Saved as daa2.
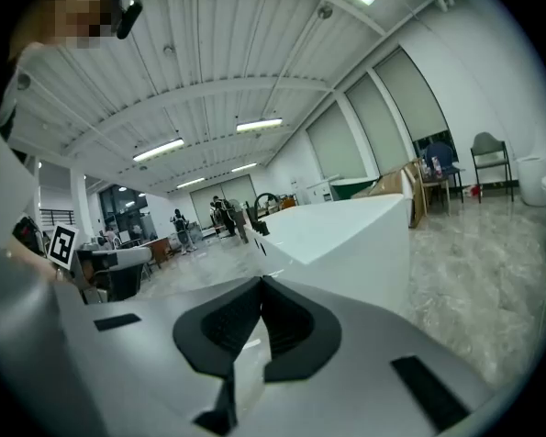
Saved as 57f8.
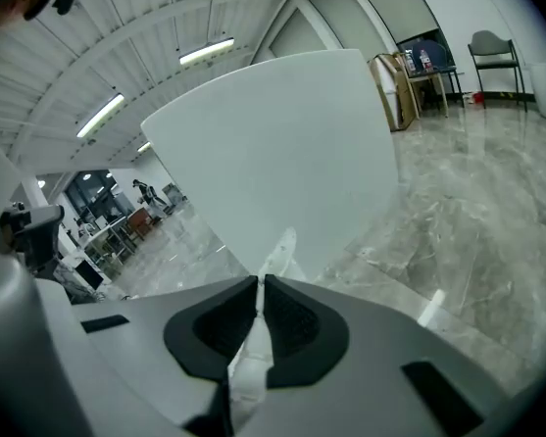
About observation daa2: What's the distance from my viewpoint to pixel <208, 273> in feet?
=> Roughly 6.8 feet from the viewpoint.
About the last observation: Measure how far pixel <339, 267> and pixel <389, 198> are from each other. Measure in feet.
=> My estimate is 1.3 feet.
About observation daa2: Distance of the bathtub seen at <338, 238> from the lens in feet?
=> It's 1.5 feet away.
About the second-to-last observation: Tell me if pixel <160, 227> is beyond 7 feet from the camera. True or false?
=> true
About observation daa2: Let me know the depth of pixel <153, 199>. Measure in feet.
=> 15.2 feet.
